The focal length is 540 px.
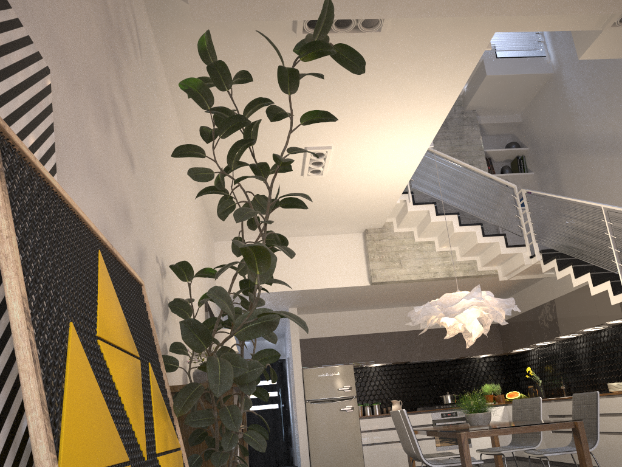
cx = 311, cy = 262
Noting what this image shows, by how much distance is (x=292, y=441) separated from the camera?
11346 millimetres

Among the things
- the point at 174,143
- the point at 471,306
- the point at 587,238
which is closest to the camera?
the point at 174,143

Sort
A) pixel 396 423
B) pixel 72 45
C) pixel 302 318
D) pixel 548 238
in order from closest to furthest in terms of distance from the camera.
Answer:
pixel 72 45 < pixel 396 423 < pixel 548 238 < pixel 302 318

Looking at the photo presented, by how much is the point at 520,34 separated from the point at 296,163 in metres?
4.62

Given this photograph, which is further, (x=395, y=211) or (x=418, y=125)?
(x=395, y=211)

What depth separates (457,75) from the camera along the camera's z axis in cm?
450

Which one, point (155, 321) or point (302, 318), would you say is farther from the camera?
point (302, 318)

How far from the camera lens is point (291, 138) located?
5.26m

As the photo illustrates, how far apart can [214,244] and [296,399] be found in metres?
2.81

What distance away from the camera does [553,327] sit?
7.72 meters

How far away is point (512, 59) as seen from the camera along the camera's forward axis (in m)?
7.96

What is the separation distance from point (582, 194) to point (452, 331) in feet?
11.5

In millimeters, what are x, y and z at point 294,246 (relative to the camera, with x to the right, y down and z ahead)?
(-249, -247, 8023)

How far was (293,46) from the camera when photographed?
156 inches

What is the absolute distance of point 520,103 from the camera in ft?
28.4

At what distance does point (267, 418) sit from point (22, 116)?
1115cm

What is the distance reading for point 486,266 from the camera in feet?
26.0

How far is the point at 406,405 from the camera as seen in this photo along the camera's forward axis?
30.6ft

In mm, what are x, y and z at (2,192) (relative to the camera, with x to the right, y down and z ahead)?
(-613, -140, 1070)

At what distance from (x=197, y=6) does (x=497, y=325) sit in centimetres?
782

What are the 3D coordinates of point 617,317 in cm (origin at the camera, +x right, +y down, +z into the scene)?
(361, 63, 633)

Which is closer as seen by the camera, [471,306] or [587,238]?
[471,306]

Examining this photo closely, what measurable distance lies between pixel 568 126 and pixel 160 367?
724 cm
